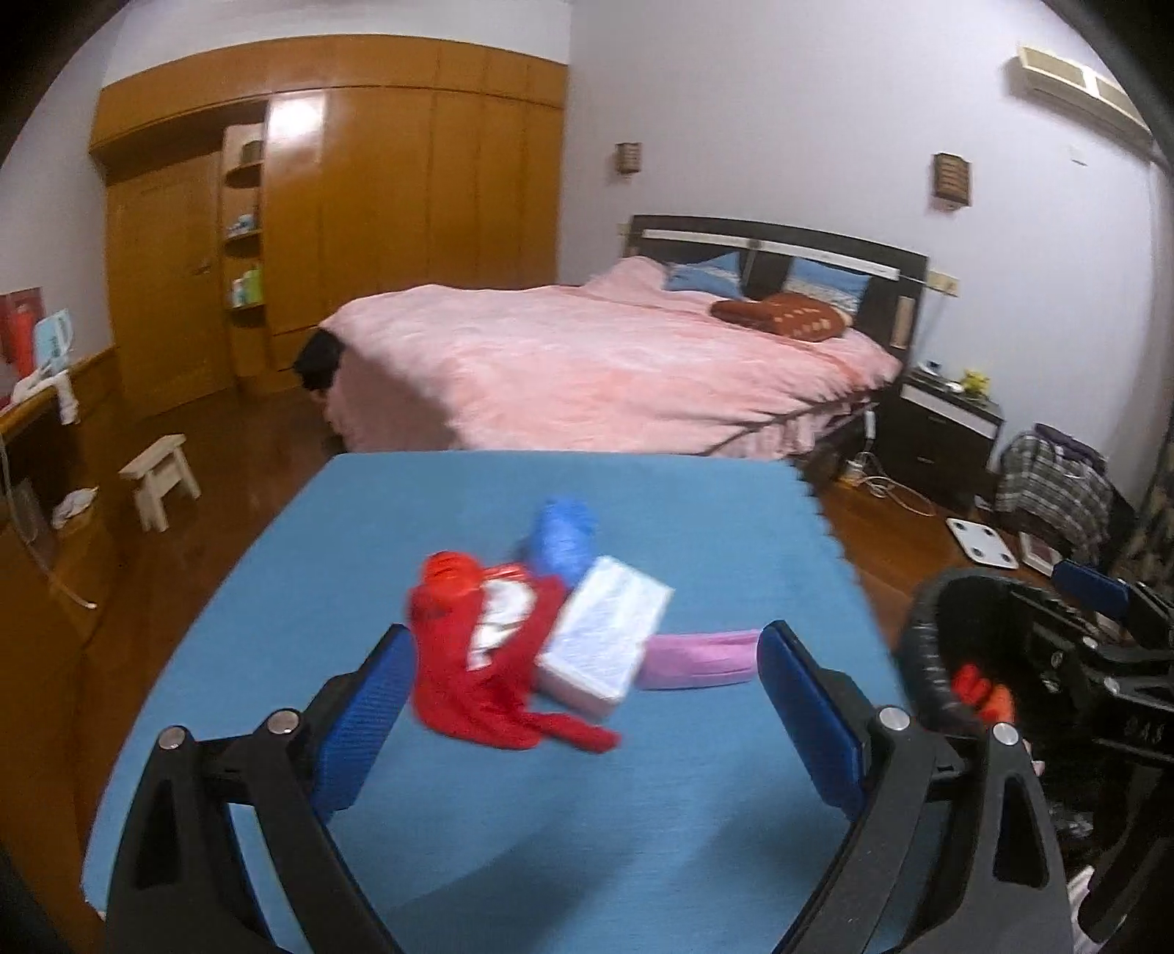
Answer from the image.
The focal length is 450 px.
**Question:** To crop this photo so the pink face mask is cut out but the red wrapper stays in, which side should be trimmed: right or left?
**Answer:** right

**Question:** In a pixel editor, which arrow, left or right, would you hold to drag a marker placed on the red wrapper over to the pink face mask?
**Answer:** right

